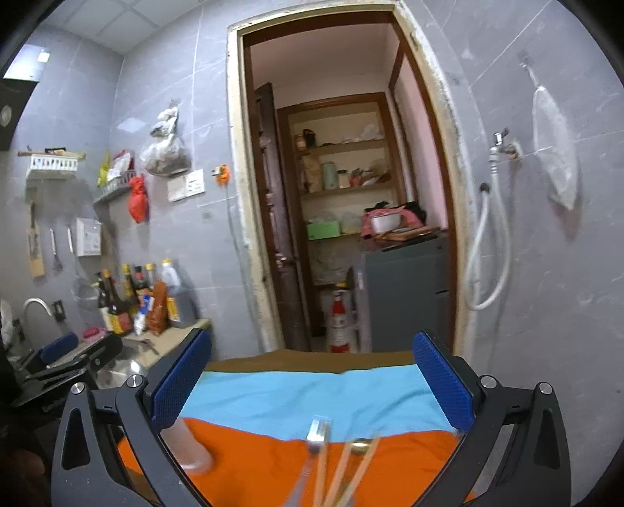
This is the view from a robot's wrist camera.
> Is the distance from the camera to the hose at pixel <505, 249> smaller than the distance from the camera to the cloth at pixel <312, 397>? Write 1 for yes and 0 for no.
0
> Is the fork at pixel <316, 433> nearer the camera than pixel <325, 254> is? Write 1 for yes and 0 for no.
1
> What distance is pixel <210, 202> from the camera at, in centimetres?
75.8 cm
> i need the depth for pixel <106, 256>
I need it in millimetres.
798 mm
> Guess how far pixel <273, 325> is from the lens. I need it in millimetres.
826 mm
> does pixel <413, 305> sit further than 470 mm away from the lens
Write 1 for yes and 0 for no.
1
